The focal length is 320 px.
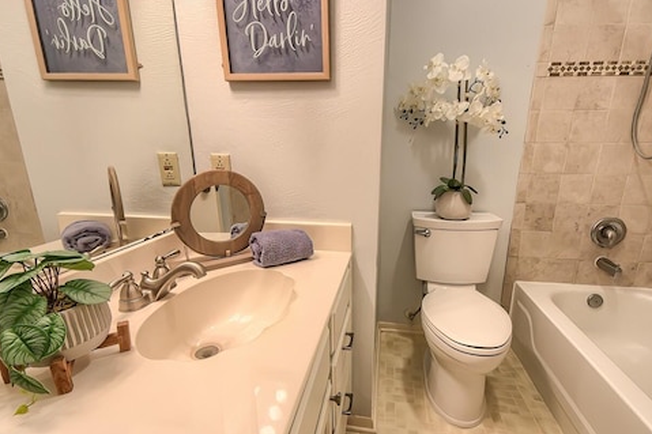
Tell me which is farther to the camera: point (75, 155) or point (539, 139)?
point (539, 139)

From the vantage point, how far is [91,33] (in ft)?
2.99

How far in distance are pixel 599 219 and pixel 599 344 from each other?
2.16ft

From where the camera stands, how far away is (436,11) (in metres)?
1.54

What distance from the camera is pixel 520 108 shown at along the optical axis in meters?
1.53

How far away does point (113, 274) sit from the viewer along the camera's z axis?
0.89 m

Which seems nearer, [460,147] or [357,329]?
[357,329]

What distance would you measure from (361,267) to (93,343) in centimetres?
80

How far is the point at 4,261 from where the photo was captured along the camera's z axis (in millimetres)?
533

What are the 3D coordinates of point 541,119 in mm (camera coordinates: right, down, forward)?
(1085, -489, 1516)

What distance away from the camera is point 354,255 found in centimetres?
118

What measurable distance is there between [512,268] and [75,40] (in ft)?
6.58

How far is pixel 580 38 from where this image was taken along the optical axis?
141 centimetres

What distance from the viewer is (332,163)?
1.10 metres

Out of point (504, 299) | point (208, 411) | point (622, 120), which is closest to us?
point (208, 411)

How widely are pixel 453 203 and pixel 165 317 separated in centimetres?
128

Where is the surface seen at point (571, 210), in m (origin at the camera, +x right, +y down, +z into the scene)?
(1.30, -0.03, 1.57)

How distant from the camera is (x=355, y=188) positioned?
3.63ft

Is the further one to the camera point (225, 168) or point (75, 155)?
point (225, 168)

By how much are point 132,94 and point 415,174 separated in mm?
1272

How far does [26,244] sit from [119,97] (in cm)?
46

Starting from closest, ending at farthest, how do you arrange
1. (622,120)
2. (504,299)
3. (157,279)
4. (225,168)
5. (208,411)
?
(208,411), (157,279), (225,168), (622,120), (504,299)

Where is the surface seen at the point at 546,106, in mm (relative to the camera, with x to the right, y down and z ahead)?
(1102, -545, 1500)
